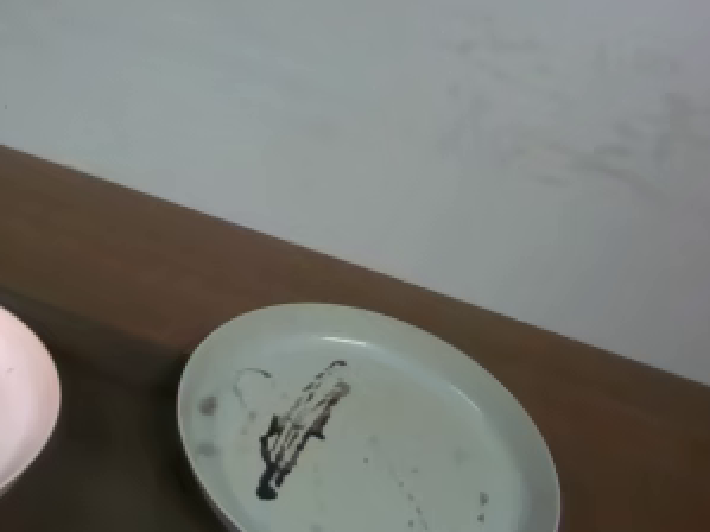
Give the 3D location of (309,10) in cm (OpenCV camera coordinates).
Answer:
(-3.5, -18.8, 57.8)

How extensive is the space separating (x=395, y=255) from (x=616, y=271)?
16.4cm

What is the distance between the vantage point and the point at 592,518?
442mm

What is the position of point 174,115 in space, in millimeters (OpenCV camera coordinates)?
(-147, -123, 615)

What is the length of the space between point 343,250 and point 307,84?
0.138 meters

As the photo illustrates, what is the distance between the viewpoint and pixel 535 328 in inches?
25.57

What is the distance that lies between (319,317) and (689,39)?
0.324 metres

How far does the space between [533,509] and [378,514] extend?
0.075 m

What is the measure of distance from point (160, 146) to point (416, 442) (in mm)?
348

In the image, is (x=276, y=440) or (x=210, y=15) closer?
(x=276, y=440)

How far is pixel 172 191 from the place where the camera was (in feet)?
2.099

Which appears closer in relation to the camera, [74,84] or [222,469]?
[222,469]

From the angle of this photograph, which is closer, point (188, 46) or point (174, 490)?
point (174, 490)

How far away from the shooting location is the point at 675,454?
54.0cm

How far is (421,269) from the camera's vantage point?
2.118ft

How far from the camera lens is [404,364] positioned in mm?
450

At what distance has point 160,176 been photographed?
636mm

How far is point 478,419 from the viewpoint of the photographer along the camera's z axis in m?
0.431

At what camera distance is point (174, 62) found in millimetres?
600

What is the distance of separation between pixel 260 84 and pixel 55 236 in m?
0.198

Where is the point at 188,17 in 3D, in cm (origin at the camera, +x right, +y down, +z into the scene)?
(-12.8, -19.2, 58.7)
